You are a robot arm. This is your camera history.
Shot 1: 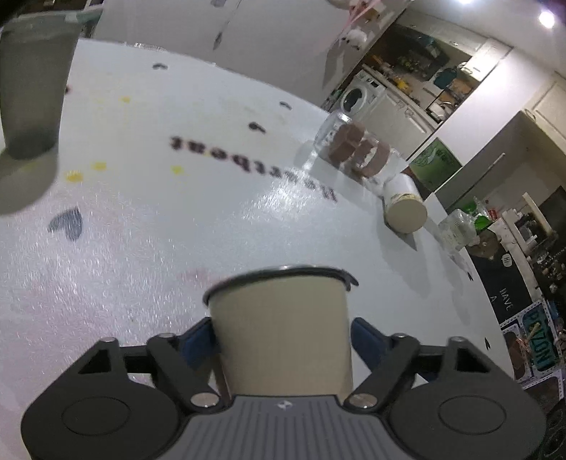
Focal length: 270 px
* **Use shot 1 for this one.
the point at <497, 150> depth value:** 136.7 cm
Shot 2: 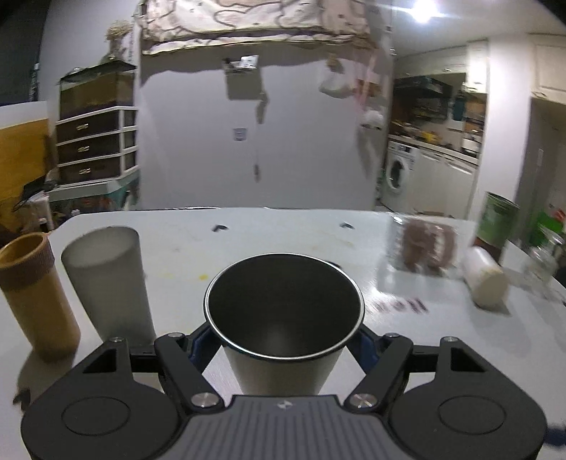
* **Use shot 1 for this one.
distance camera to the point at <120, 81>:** 28.7 cm
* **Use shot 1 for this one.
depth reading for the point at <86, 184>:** 17.1 cm
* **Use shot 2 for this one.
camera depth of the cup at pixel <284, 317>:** 15.8 cm
